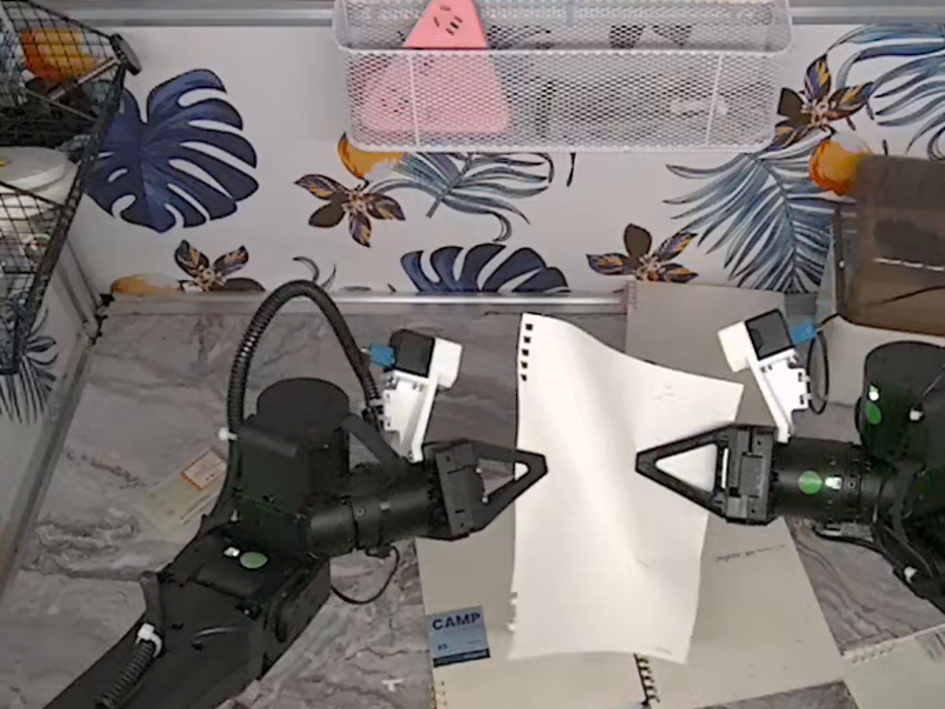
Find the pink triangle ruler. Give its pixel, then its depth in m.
(414, 91), 0.892 m
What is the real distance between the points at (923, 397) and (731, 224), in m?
0.618
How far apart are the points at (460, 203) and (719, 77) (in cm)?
38.2
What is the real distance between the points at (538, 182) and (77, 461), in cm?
58.4
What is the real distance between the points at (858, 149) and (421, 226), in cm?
49.1
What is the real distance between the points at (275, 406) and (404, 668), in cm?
39.4
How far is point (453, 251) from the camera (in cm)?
123.0
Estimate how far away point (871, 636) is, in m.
0.963
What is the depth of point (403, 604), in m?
0.991
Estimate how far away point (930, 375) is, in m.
0.627
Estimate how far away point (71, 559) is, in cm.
102.1
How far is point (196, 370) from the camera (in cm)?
118.1
